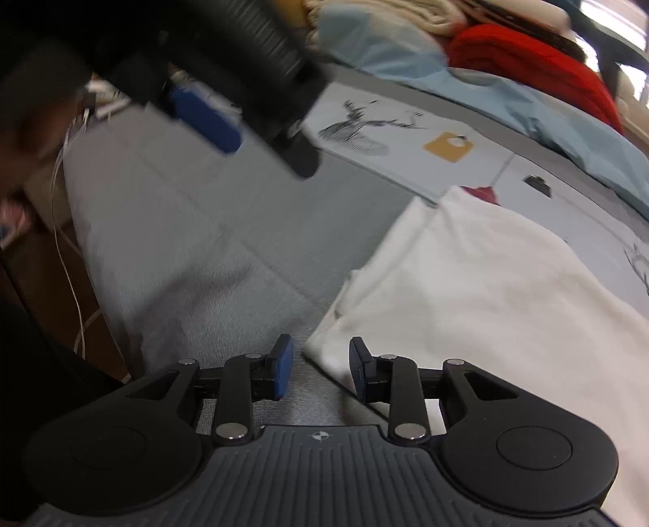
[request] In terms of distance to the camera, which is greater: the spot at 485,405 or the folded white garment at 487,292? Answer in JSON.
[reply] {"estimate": "folded white garment at 487,292"}
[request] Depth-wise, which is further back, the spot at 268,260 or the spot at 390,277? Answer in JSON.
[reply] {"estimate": "spot at 268,260"}
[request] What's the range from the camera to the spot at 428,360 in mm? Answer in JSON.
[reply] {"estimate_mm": 197}
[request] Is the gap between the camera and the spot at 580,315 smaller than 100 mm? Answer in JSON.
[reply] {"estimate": false}
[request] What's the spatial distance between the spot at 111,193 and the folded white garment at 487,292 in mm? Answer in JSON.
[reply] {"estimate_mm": 494}
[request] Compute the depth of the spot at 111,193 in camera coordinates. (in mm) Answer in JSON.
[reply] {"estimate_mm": 365}
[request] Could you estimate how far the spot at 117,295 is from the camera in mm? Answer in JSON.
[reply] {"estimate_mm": 253}
